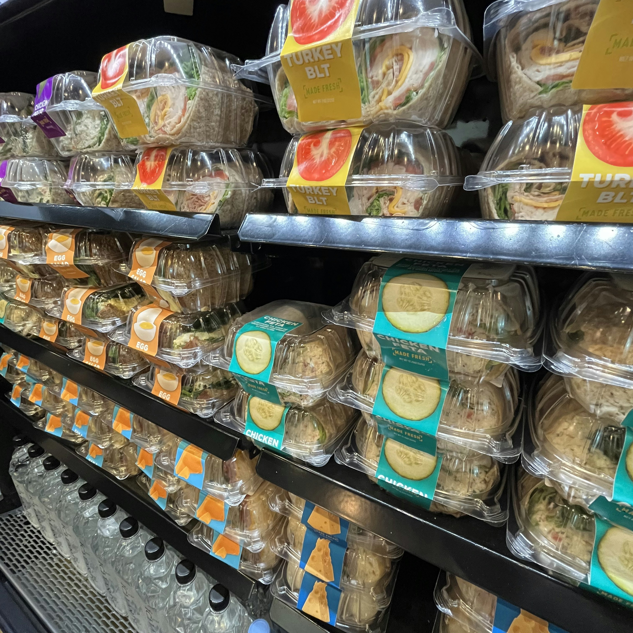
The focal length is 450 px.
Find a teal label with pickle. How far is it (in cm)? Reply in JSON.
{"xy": [418, 314], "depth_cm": 36.4}
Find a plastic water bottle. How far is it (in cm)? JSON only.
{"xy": [107, 550], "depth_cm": 80.1}
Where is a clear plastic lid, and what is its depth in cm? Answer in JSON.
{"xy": [475, 310], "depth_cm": 36.0}
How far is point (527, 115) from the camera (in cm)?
31.5
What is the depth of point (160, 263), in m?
0.536
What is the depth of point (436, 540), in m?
0.398
